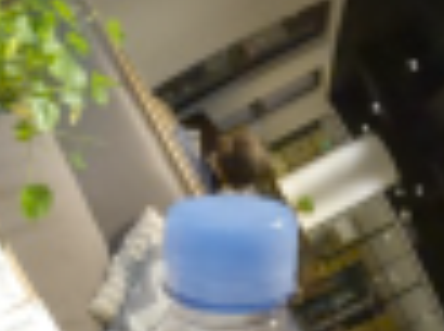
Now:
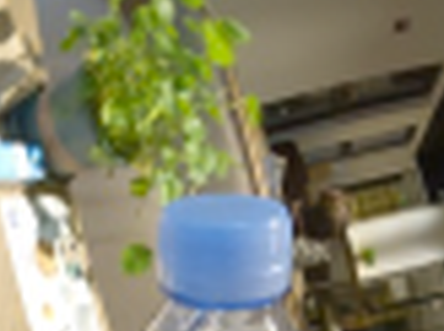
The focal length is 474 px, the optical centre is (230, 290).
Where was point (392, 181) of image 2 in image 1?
[312, 129]
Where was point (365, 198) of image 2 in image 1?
[290, 152]
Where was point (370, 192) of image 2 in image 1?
[294, 145]
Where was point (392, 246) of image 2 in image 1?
[328, 190]
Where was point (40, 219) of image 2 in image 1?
out of view
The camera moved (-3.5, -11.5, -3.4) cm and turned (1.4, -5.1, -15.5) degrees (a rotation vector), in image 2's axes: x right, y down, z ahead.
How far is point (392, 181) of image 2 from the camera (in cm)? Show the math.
Same point in image 1: (312, 129)
Lens distortion: too large to triangulate
Depth ~ 567.0 cm
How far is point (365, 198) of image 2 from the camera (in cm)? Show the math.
Same point in image 1: (290, 152)
Lens distortion: too large to triangulate
Depth ~ 577.0 cm
